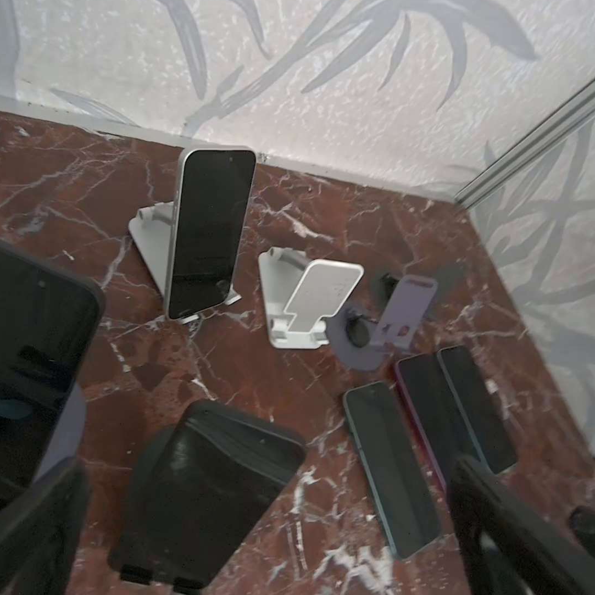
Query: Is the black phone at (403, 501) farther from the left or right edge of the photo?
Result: Left.
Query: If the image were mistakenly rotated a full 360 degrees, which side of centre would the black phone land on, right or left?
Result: Right.
